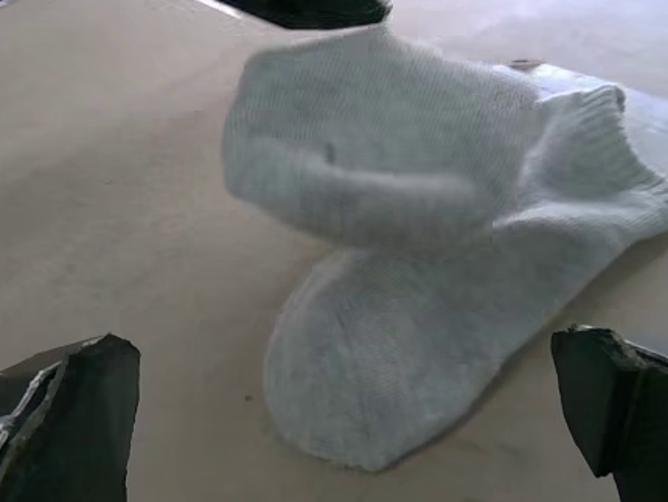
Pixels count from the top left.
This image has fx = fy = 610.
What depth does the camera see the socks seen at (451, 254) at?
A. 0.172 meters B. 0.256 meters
A
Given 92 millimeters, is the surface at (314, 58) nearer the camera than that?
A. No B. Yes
A
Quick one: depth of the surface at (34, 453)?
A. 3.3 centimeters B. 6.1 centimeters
B
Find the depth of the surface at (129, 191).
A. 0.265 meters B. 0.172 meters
A
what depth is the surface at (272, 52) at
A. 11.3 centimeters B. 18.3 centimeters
B
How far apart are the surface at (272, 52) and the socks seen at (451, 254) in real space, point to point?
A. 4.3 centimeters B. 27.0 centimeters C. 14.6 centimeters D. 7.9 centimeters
D
